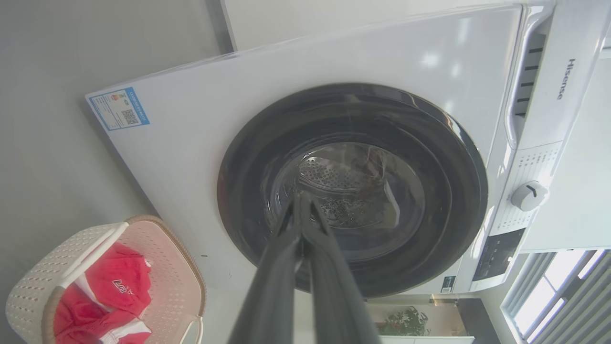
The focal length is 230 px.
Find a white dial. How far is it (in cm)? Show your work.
Position in the image: (528, 195)
Edges: (518, 208), (539, 182)
Span in pixels = sqrt((539 - 518)**2 + (208 - 182)**2) = 33 px
Actual span ~ 5.8 cm
Distance = focal length * actual span / span in pixels = 230 * 5.8 / 33 = 40.4 cm
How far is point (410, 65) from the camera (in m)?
0.320
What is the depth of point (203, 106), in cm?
40.2
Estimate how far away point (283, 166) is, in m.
0.432
